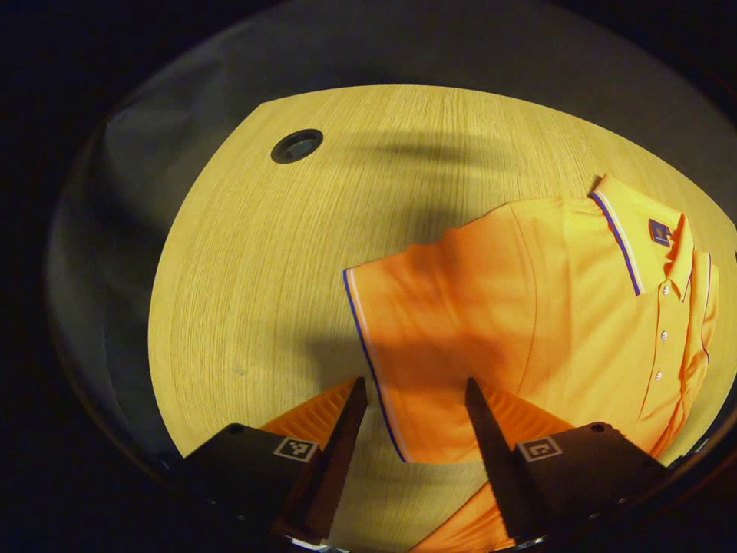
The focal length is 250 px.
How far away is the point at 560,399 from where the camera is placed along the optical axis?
0.105 metres

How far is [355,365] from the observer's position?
14.8 cm

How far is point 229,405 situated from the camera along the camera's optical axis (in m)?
0.159

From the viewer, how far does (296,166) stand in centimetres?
20.7

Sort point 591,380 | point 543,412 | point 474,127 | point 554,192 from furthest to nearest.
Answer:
point 474,127, point 554,192, point 591,380, point 543,412

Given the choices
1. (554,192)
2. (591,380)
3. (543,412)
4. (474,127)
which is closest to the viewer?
(543,412)

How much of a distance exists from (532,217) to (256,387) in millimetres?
253

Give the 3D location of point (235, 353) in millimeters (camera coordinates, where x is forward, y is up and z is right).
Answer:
(169, -68, -110)

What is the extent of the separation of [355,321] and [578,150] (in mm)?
290

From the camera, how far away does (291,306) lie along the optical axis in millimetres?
168

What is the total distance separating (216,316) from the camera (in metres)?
0.182

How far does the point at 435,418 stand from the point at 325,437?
77 millimetres

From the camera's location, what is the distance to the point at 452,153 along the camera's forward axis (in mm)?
177

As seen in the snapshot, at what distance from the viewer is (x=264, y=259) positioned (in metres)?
0.184

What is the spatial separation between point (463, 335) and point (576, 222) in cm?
13.6

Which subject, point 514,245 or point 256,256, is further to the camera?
point 256,256

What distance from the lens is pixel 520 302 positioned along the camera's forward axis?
131 mm

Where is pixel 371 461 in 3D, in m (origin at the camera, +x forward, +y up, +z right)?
(0.127, -0.148, -0.007)

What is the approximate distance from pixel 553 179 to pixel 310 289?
0.731 feet

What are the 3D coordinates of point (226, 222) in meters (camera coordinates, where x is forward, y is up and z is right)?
(0.208, 0.059, -0.143)

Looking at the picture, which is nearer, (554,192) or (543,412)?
(543,412)

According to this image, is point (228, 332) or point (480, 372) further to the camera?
point (228, 332)

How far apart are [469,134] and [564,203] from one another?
11.4cm
